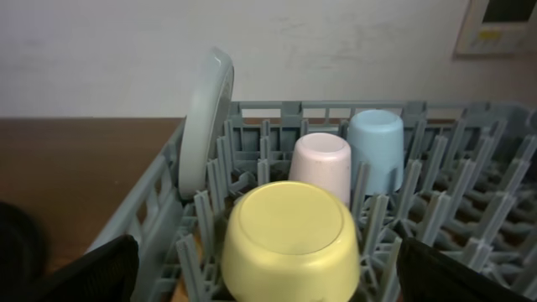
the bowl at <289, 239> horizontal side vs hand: right
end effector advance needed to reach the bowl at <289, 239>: 74 mm
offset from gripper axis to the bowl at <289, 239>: right 16 mm, down 64 mm
